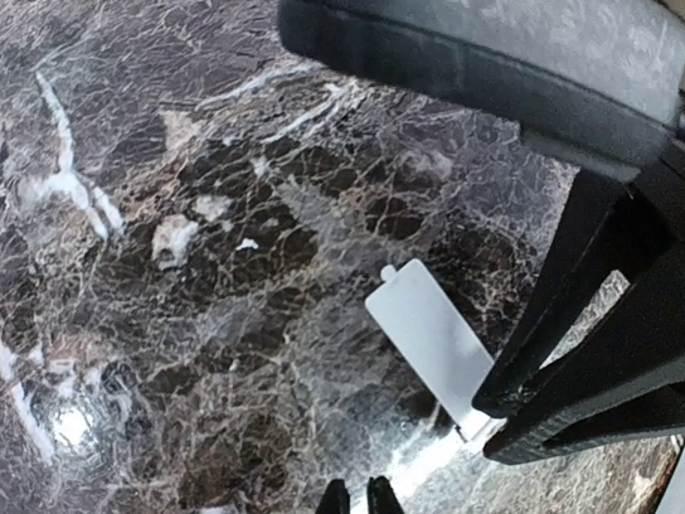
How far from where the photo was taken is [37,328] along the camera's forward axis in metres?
0.105

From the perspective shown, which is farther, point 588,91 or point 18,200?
point 18,200

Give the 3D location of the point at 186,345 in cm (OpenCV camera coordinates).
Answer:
(-4.5, 2.5, 11.7)

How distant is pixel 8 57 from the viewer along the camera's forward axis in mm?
115

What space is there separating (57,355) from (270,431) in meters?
0.068

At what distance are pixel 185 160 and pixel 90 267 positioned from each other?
0.144ft

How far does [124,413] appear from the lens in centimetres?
10.8

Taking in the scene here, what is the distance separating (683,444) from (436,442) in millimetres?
156

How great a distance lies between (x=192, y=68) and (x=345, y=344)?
0.344 ft

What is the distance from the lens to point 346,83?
146 millimetres

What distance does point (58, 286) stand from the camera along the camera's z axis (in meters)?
0.109

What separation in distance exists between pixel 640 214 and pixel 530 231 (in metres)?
0.074

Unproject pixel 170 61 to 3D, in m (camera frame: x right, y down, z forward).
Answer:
(-0.059, -0.068, 0.131)

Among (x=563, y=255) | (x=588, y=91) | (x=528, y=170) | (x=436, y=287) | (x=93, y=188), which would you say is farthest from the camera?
(x=528, y=170)

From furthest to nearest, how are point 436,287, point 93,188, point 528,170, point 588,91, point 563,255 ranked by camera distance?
point 528,170 > point 436,287 > point 93,188 > point 563,255 > point 588,91

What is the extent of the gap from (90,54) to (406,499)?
0.186 m

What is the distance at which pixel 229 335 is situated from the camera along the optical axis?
0.121m

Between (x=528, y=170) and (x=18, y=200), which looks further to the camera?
(x=528, y=170)

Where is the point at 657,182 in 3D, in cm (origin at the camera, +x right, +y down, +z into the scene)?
(6.4, -1.6, 7.1)

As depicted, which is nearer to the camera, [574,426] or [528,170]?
[574,426]

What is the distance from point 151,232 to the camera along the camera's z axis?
120mm

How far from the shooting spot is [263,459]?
0.116m

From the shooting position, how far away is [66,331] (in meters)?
0.108
